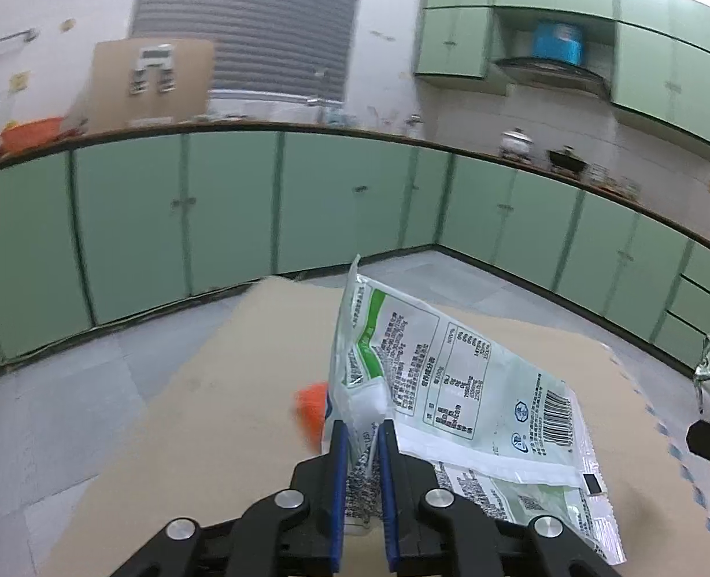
> Where along the depth axis is the spot at x=252, y=130, counting from the camera? (Unit: centimeters) A rough figure will do.
132 cm
> From where this photo was taken, how far away is the spot at x=538, y=168? (Unit: centimeters) A rough figure will do.
195 cm
> Camera distance of the spot at x=592, y=102? (Unit: centimeters) A rough figure will do.
188 cm
> Give me the range from the camera to the spot at x=117, y=206. (Unit: centimeters) A rough figure will do.
105 cm
